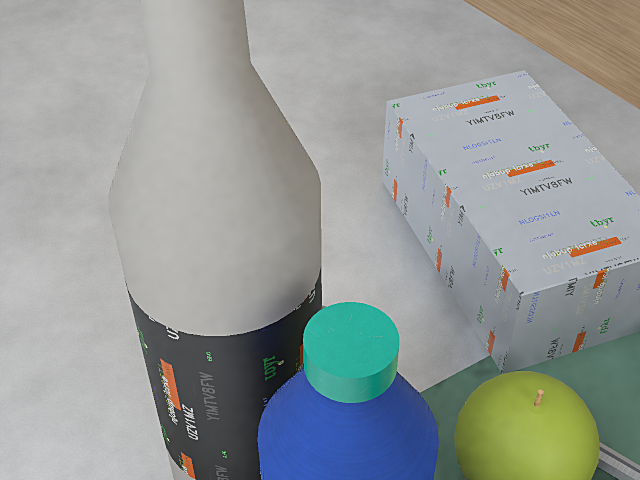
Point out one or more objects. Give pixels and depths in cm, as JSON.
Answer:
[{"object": "box", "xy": [517, 217], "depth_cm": 47.2}]

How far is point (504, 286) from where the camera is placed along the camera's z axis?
451mm

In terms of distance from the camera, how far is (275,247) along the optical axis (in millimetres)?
291

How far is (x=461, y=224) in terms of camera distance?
484mm

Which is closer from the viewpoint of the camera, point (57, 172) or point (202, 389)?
point (202, 389)

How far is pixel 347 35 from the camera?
0.72 metres

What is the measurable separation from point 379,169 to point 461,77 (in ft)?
0.42

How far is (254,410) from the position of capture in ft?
1.14

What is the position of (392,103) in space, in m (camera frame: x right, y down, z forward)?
(0.045, -0.085, 0.545)

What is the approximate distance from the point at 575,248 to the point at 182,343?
232mm

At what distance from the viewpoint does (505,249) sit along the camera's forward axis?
1.495 ft

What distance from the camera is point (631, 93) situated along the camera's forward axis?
1.84 metres

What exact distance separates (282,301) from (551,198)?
22.7 centimetres

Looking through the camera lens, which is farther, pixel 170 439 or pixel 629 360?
pixel 629 360

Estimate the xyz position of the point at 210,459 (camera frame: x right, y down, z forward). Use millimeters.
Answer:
(-47, 94, 374)

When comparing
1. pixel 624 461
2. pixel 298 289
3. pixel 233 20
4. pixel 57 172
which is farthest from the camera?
pixel 57 172

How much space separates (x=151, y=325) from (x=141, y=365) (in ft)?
0.57

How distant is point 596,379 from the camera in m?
0.48
